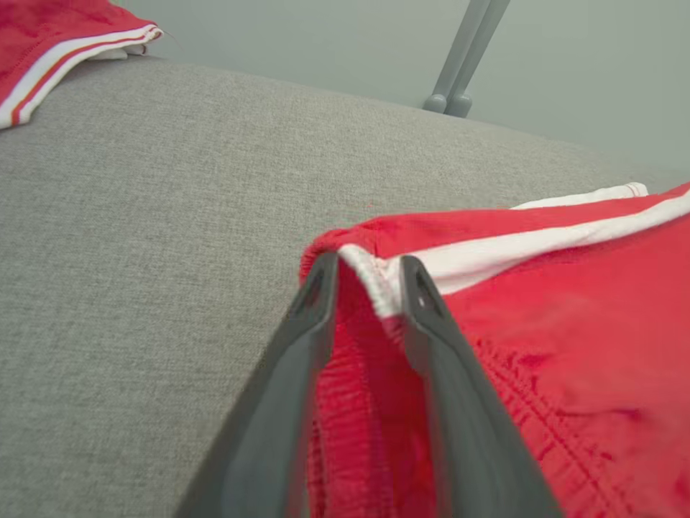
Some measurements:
### The point at (590, 77) — depth? (Unit: cm) No need to be exact.
59 cm

### what is distance of the point at (283, 49) to the camera
(Unit: cm) No need to be exact.
52 cm

### Please report the distance between the lens and the point at (675, 136). (Unit: cm) No need to be exact.
70 cm

### the depth at the point at (11, 480)? (Unit: cm) No need to be exact.
10 cm

### Using depth, how far is the point at (283, 49) from the point at (11, 480)? (Unit: cm) No need to be exact.
56 cm

### How far does the point at (253, 299) lie from the point of view of this shot? (Unit: cm) No need to be exact.
15 cm

